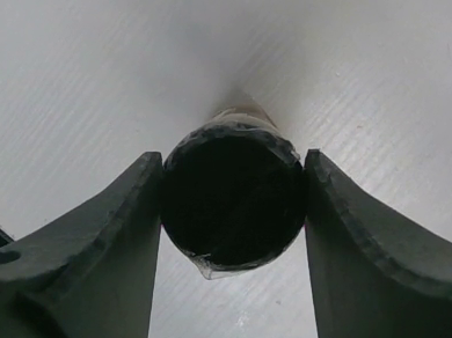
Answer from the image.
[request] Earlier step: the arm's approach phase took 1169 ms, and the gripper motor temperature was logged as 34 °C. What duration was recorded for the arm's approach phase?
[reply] 1169 ms
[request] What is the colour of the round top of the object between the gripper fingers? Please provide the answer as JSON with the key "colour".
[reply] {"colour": "black"}
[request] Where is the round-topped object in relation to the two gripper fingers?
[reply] Between the two gripper fingers
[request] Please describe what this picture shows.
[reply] The picture shows a round, dark-topped object with clear, film-like material around its rim, positioned between two dark gripper fingers above a pale grey surface.
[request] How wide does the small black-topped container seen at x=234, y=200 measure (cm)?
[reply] Close to 4.1cm.
